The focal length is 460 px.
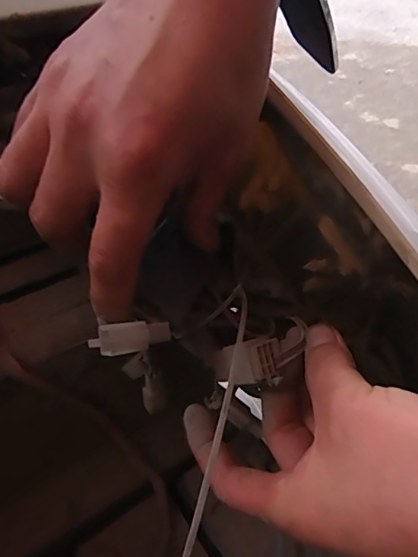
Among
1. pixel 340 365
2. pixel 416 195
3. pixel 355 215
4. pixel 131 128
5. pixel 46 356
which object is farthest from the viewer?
pixel 416 195

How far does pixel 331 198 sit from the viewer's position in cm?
31.8

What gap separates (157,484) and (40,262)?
6.95 inches

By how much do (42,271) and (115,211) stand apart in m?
0.123

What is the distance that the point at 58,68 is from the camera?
0.185m

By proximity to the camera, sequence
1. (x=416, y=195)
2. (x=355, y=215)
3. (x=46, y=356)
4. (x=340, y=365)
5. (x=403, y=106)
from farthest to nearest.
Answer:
(x=403, y=106) > (x=416, y=195) > (x=355, y=215) > (x=46, y=356) > (x=340, y=365)

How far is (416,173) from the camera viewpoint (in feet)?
4.469

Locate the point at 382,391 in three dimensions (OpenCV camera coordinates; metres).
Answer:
(0.066, 0.043, 0.170)

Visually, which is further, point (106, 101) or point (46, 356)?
point (46, 356)

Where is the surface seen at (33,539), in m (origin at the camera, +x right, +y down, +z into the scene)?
(-0.116, 0.173, 0.304)

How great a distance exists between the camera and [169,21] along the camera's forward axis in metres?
0.164

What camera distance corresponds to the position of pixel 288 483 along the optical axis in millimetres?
182

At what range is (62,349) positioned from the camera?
260 millimetres

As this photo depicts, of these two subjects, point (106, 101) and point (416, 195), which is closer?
point (106, 101)

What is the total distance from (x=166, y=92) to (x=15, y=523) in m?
0.290

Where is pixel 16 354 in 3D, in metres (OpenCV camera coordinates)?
(-0.104, 0.041, 0.251)

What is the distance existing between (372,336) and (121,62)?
0.210m

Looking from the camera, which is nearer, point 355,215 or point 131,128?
point 131,128

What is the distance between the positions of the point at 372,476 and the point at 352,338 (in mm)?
137

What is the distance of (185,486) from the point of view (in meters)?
0.336

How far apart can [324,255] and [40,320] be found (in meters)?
0.216

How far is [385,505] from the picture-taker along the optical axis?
147mm

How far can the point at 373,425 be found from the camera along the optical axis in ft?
0.516
